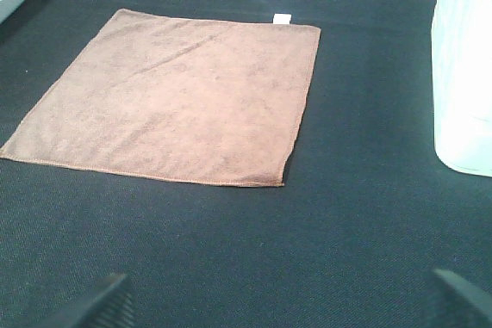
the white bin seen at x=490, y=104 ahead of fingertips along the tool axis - 28 cm
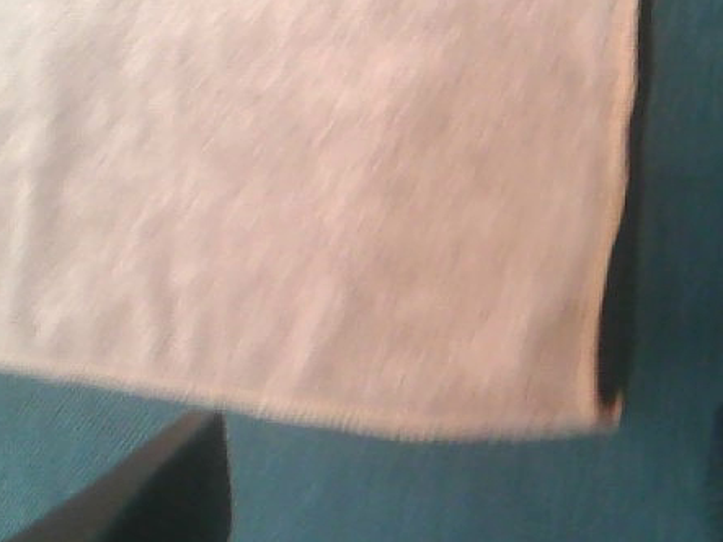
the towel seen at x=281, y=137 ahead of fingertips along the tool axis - 11 cm
